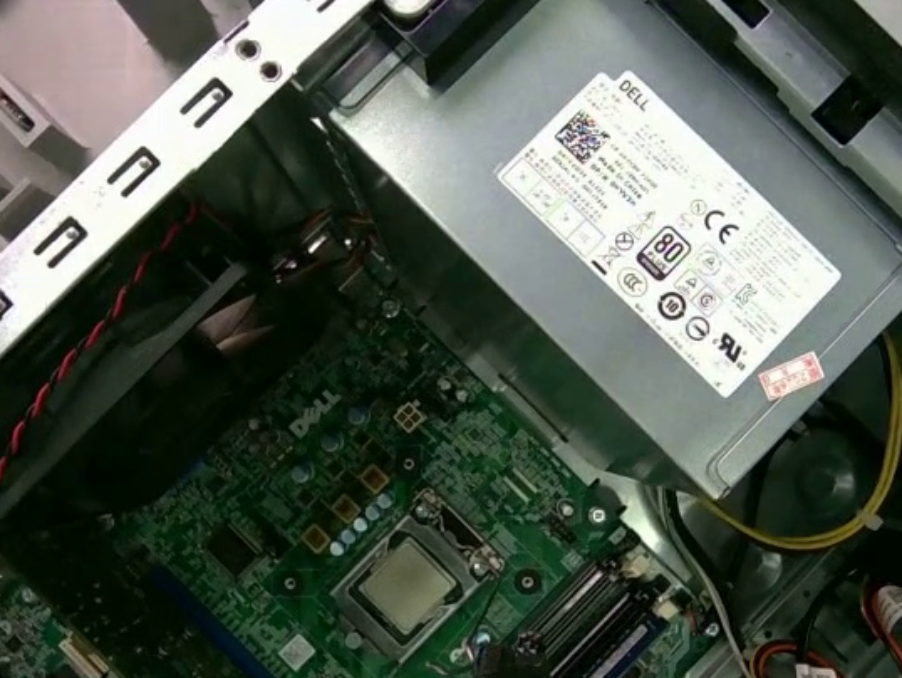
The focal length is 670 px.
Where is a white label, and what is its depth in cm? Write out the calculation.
Location: (676, 252)
Opposite edges: (558, 118), (784, 338)
Span in pixels = √((784 − 558)² + (338 − 118)²) = 315 px
True span ≈ 7.7 cm
Distance = focal length × true span ÷ span in pixels = 670 × 7.7 ÷ 315 = 16.4 cm
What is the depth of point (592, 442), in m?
0.25
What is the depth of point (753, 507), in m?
0.31
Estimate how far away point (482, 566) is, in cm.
29.6
